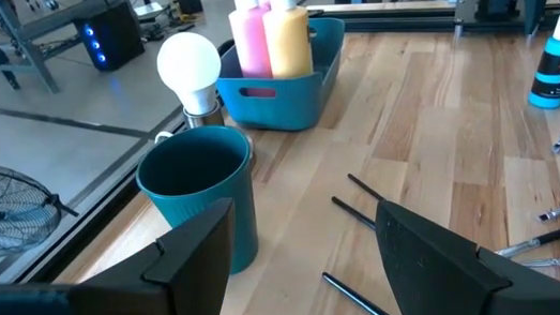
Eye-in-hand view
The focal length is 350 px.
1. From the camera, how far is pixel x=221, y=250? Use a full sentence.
The camera is separated from pixel x=221, y=250 by 87 millimetres.
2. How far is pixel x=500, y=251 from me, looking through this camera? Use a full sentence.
From the viewpoint of this photo, pixel x=500, y=251 is 264 millimetres away.
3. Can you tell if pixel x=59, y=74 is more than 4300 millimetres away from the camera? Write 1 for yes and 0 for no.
0
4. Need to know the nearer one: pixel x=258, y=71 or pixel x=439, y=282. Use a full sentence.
Pixel x=258, y=71 and pixel x=439, y=282 differ in depth, and the closer of them is pixel x=439, y=282.
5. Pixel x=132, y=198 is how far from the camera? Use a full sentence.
Looking through the camera, pixel x=132, y=198 is about 381 millimetres away.
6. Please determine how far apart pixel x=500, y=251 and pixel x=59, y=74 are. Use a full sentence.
Pixel x=500, y=251 and pixel x=59, y=74 sit about 4056 millimetres from each other.
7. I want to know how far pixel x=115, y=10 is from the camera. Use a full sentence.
The camera sees pixel x=115, y=10 at a depth of 3298 millimetres.
